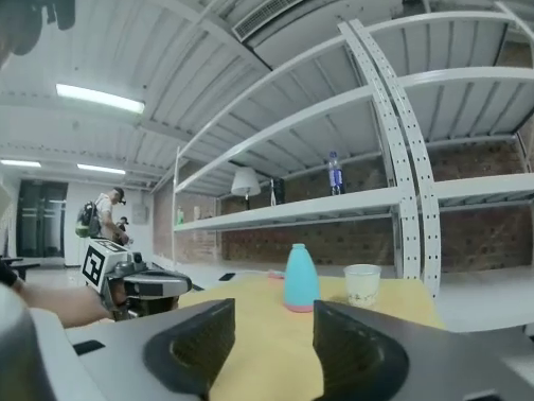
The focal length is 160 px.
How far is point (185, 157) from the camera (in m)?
1.673
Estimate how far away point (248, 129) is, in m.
1.333
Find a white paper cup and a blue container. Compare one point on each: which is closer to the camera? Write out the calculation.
White paper cup: at (361, 278), depth ≈ 27.2 cm
Blue container: at (301, 291), depth ≈ 31.5 cm
Compare the depths: 27.2 < 31.5
Answer: white paper cup
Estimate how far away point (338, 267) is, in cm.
108.2
